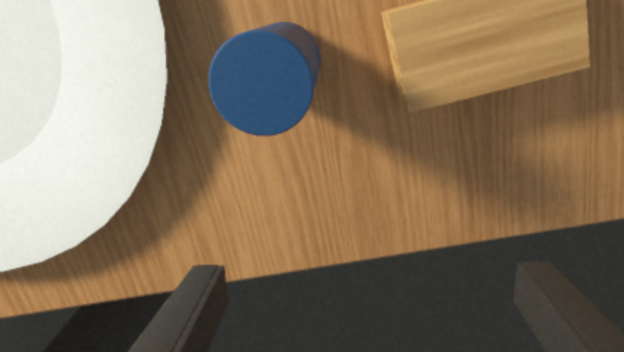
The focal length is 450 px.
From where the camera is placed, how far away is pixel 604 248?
3.089 feet

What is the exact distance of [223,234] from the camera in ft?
0.769

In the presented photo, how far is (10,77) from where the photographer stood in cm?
20.7

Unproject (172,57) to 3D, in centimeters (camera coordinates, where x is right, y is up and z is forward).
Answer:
(-6.2, 5.3, 20.4)

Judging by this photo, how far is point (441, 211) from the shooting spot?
224mm

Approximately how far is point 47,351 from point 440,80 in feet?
1.414

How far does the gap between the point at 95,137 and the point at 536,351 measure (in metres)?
1.147

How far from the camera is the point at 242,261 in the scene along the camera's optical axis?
0.786 ft

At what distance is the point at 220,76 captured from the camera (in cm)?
13.4

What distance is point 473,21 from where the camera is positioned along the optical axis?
169 mm

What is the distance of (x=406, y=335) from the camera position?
1.048 m

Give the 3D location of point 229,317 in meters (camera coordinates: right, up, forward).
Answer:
(-0.191, -0.331, 1.052)

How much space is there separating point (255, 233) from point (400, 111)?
0.316 feet
